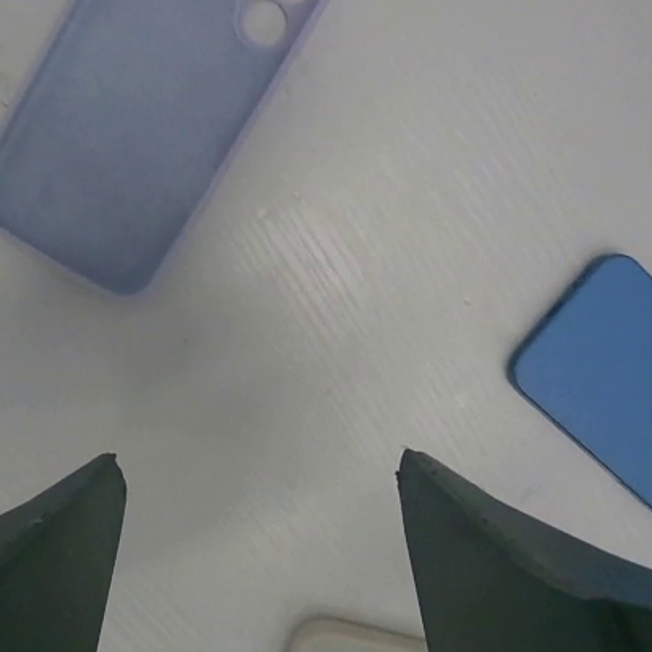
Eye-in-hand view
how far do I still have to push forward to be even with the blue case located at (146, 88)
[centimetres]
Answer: 14.9 cm
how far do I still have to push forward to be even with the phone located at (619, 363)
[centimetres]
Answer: 9.6 cm
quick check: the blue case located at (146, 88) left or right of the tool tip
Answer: Left
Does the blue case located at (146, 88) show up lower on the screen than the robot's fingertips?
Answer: No
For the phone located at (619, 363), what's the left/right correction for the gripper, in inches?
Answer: Right: 6.0 in
